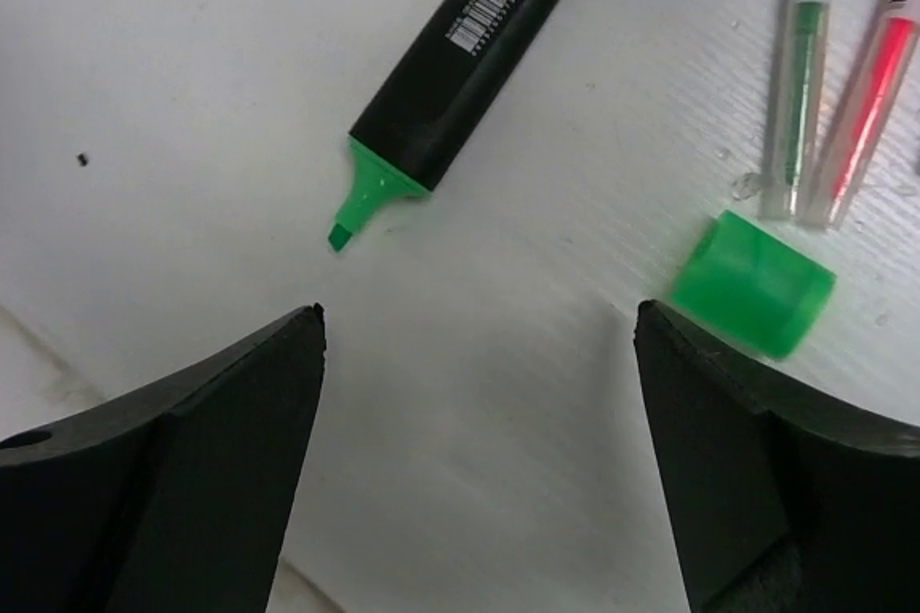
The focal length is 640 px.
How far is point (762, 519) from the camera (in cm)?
7.8
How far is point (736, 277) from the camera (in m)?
0.150
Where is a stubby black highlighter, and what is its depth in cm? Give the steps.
Position in the image: (412, 130)
Endpoints: (400, 61), (481, 116)
Size in pixels = √((481 - 400)² + (116 - 61)²) = 98 px
Physical size ≈ 2.5 cm
Depth = focal length · physical size / size in pixels = 640 · 2.5 / 98 = 16.3 cm
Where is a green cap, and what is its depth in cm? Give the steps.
Position in the image: (746, 285)
Endpoints: (694, 253), (812, 324)
Size in pixels = √((812 - 694)² + (324 - 253)²) = 138 px
Physical size ≈ 3.1 cm
Depth = focal length · physical size / size in pixels = 640 · 3.1 / 138 = 14.4 cm
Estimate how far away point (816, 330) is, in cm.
15.9
